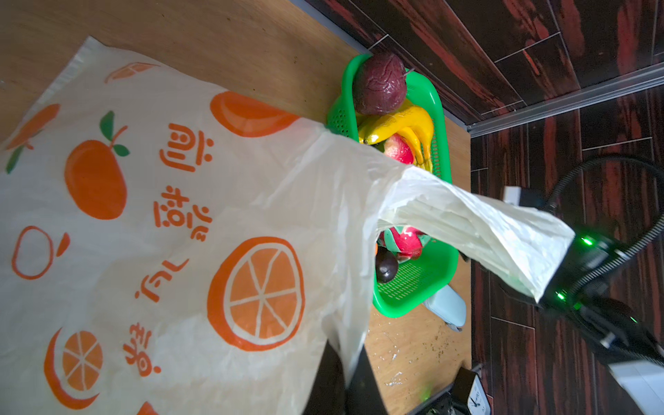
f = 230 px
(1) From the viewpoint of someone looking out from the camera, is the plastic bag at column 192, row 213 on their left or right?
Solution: left
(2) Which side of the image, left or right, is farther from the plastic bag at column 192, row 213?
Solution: right
